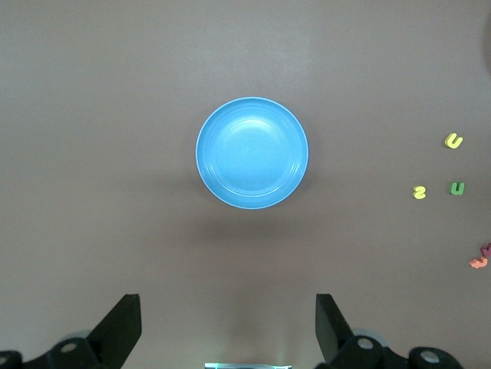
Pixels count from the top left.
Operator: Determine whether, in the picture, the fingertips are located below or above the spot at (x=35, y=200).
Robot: below
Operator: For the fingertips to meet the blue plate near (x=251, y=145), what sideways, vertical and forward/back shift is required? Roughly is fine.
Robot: right: 2 centimetres, up: 10 centimetres, forward: 38 centimetres
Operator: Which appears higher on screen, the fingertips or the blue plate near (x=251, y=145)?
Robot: the blue plate near (x=251, y=145)
